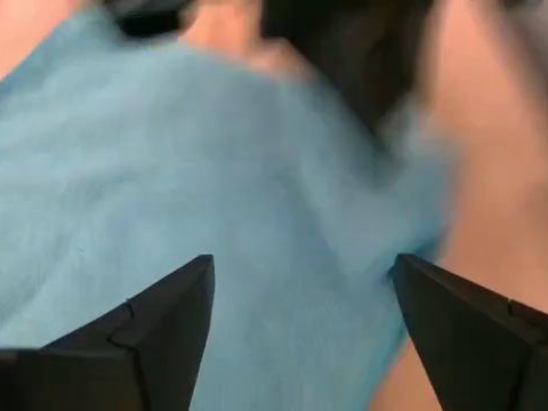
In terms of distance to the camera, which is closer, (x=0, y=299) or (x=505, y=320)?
(x=505, y=320)

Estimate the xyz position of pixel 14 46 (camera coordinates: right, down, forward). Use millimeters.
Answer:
(-208, -127, 292)

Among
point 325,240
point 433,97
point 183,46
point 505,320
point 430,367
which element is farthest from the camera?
point 183,46

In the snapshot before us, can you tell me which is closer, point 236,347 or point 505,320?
point 505,320

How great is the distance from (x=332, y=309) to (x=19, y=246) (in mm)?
165

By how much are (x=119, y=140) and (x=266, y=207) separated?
10.5 centimetres

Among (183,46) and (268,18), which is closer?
(268,18)

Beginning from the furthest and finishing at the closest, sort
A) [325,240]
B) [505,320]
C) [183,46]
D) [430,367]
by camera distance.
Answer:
[183,46], [325,240], [430,367], [505,320]

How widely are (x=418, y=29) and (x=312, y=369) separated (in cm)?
13.2

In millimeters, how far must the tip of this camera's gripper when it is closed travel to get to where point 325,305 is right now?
52

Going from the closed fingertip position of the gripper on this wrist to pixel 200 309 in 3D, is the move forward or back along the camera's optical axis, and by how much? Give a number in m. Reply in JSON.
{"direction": "back", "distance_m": 0.019}

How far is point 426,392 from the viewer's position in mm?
134

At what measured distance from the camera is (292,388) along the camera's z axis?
141 millimetres

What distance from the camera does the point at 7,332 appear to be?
169mm

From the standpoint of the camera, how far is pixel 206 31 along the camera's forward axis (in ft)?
0.868

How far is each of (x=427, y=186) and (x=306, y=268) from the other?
7.1 cm

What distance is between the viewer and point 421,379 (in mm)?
136

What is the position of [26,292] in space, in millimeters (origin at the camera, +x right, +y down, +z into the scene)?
(-121, 43, 178)

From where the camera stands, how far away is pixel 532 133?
0.183m

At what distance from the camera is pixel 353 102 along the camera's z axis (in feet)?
0.430

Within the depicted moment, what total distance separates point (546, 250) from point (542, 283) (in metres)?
0.015

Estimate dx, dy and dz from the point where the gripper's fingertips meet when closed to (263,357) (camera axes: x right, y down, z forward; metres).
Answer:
(-0.014, 0.041, 0.039)

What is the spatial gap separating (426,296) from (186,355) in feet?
0.189

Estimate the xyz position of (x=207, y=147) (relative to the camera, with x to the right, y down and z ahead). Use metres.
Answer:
(-0.038, -0.032, 0.209)

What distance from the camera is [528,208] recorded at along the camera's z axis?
6.45 inches

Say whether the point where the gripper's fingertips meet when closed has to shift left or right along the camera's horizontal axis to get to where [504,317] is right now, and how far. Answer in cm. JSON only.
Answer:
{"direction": "right", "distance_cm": 3.2}

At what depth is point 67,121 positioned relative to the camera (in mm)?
238
